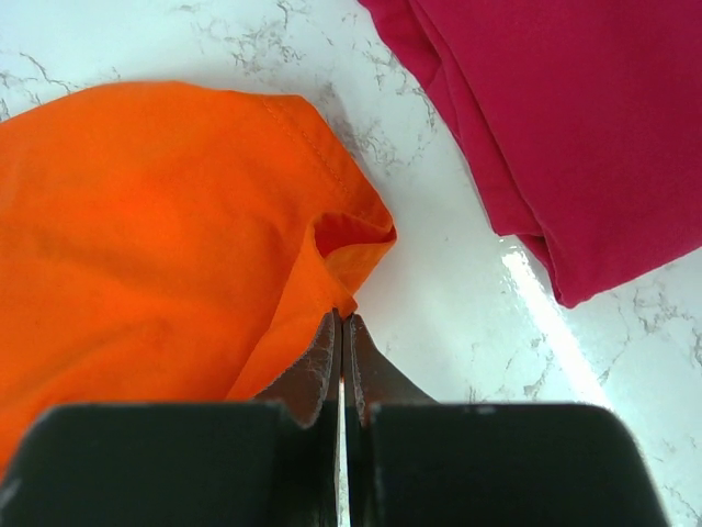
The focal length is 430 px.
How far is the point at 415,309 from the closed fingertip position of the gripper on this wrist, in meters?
0.085

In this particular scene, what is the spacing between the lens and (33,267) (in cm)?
26.7

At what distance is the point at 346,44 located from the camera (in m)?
0.222

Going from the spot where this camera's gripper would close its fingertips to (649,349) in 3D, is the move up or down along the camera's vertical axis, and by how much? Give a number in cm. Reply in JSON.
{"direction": "down", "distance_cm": 1.9}

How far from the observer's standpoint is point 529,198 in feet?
0.575

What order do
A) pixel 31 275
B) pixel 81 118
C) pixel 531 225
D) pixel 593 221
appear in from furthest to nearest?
pixel 31 275
pixel 81 118
pixel 531 225
pixel 593 221

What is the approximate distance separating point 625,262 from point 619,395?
7.9cm

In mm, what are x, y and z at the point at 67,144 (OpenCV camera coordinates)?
(-167, -71, 251)

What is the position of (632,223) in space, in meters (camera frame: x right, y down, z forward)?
(0.109, -0.016, 0.163)

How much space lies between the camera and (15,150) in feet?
0.865

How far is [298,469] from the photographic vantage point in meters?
0.048

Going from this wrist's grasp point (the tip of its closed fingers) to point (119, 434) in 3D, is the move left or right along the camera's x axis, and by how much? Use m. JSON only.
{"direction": "left", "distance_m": 0.016}

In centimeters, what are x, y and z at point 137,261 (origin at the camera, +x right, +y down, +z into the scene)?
(-12.3, -0.2, 24.9)

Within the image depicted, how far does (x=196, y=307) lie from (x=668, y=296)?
0.240 metres

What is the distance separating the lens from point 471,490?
30 mm

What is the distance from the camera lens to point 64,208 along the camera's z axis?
256 mm

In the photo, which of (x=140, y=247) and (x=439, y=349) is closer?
(x=439, y=349)

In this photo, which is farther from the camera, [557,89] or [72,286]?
[72,286]

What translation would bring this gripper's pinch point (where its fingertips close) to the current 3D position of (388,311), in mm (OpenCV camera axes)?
(23, 4, 81)

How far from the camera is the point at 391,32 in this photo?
0.209 metres

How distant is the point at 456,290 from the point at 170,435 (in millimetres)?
200

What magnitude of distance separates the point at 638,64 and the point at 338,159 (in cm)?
12.9

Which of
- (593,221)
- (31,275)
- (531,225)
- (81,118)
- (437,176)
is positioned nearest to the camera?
(593,221)

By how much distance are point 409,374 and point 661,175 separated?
0.145 meters

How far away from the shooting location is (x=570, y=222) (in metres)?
0.170

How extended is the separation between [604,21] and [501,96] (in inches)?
1.77

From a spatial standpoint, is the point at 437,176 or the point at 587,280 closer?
the point at 587,280
